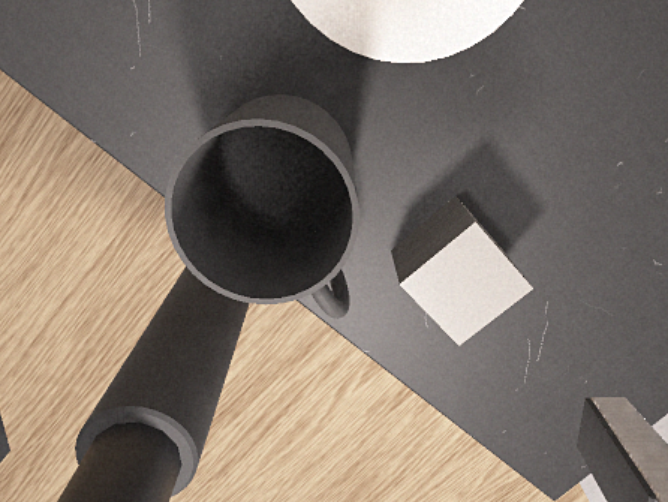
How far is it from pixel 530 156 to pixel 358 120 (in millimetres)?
115

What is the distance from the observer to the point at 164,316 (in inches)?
21.66

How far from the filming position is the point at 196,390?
46.3 centimetres

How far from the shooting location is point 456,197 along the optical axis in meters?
0.373

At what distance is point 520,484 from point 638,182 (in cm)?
110.1

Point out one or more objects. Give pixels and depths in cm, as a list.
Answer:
- mug (268, 206): 37.4 cm
- block (457, 271): 33.3 cm

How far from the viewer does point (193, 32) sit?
1.119ft

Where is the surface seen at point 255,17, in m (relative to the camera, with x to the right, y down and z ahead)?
(-0.046, -0.137, 0.338)

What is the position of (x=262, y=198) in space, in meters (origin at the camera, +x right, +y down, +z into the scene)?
(-0.046, -0.034, 0.372)

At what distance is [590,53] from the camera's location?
0.343m

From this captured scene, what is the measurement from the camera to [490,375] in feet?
1.394

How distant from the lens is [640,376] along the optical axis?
0.425 m

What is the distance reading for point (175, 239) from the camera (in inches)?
10.66
